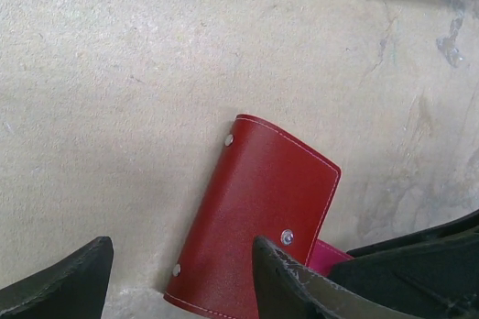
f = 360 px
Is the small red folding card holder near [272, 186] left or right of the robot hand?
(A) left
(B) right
B
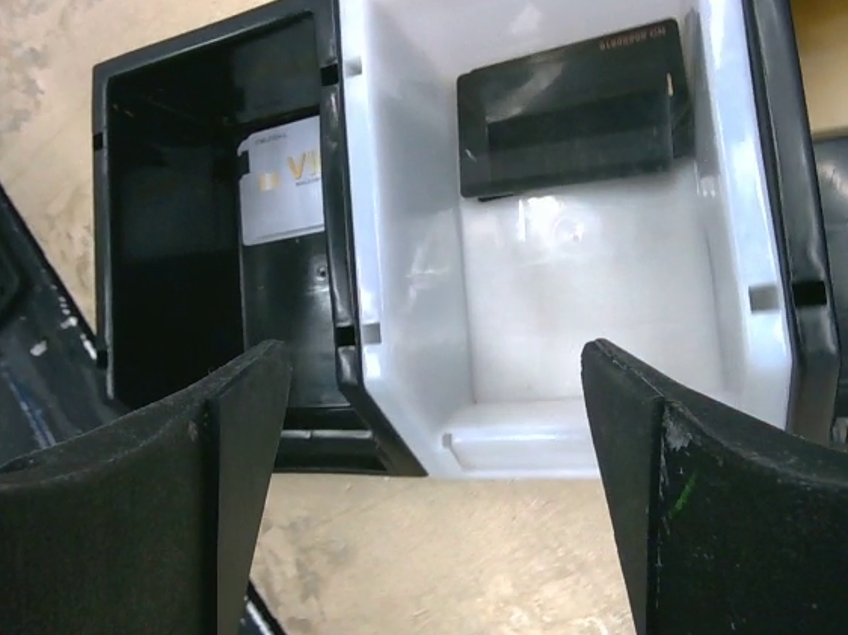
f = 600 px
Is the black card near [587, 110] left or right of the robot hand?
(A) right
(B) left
A
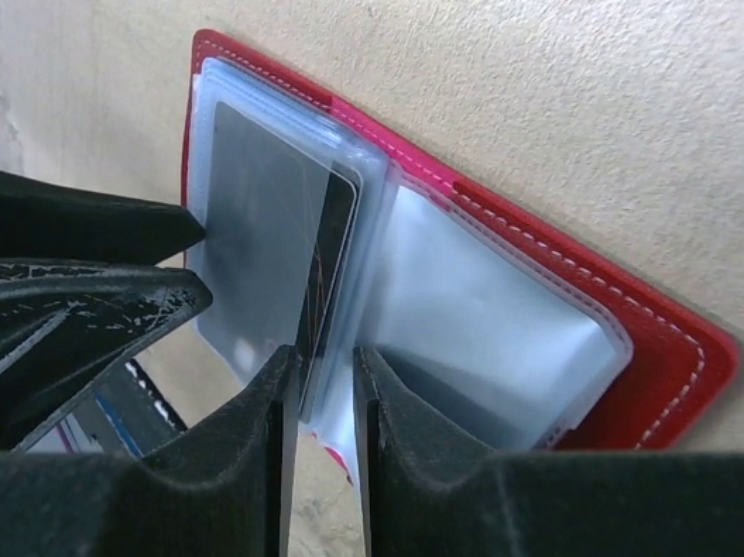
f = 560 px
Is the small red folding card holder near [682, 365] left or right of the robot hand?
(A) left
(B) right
B
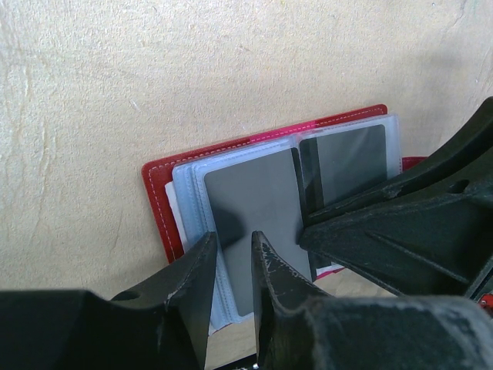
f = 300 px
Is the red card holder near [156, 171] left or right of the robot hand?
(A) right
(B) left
B
